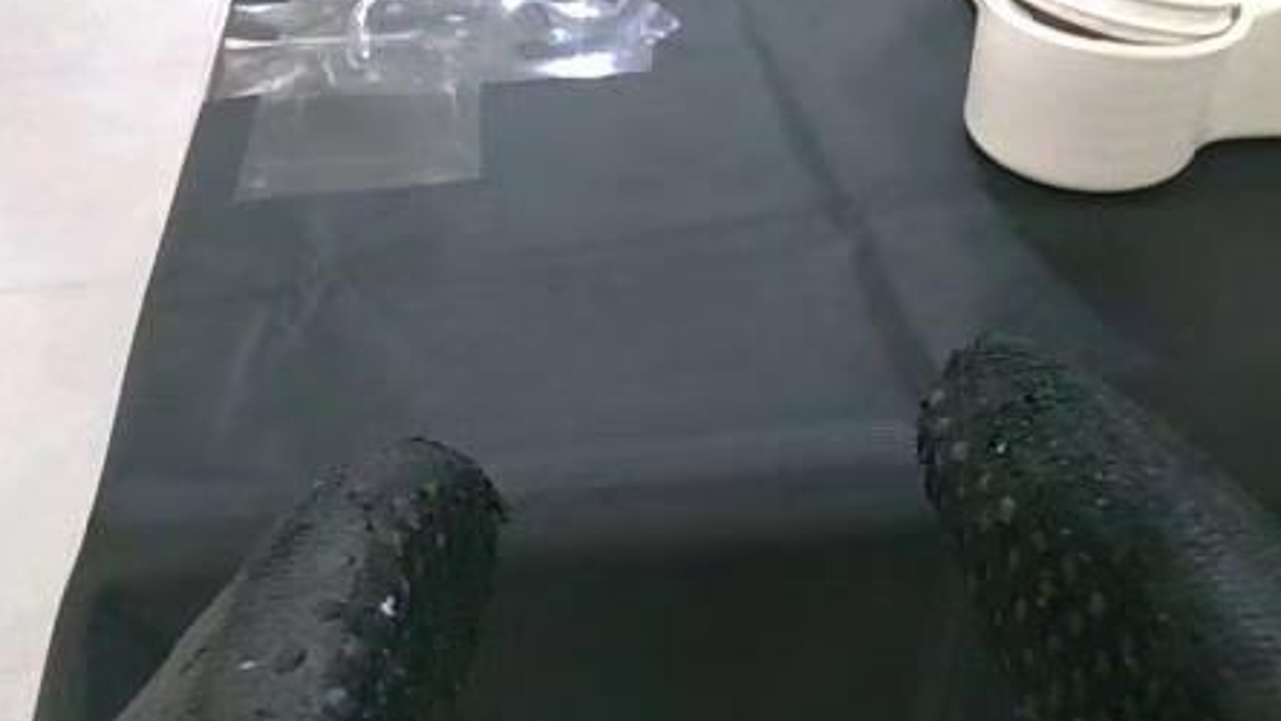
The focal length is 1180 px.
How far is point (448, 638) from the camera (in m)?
0.085
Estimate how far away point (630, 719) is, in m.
0.242
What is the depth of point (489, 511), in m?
0.104
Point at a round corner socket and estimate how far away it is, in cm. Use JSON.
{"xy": [1074, 111], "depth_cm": 26.1}
